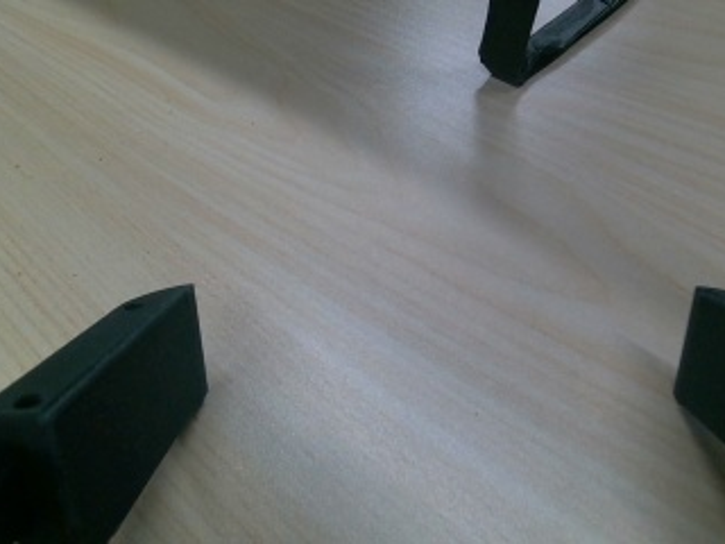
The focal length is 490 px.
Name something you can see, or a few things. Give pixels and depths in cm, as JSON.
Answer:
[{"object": "black bench leg", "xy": [508, 39], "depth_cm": 20.7}]

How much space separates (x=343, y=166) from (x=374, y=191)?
2.0 cm

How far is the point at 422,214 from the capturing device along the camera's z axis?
17.8 cm

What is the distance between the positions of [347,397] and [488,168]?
108 mm

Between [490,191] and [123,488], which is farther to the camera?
[490,191]

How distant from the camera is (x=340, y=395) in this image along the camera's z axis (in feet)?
0.448

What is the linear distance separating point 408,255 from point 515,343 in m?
0.046

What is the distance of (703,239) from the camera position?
0.161m

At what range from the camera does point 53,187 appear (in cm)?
20.3

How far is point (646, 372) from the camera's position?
0.133 metres

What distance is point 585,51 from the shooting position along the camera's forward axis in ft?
0.795

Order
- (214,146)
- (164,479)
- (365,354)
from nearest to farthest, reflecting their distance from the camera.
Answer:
1. (164,479)
2. (365,354)
3. (214,146)

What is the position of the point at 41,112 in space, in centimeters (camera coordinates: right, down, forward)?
(-15.0, -7.5, 23.9)

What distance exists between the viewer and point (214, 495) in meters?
0.121

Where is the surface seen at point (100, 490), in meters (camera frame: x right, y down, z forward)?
(-0.038, 0.032, 0.074)

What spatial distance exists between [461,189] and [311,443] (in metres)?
0.107

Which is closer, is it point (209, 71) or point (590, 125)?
point (590, 125)

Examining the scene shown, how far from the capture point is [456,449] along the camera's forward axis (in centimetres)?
12.4
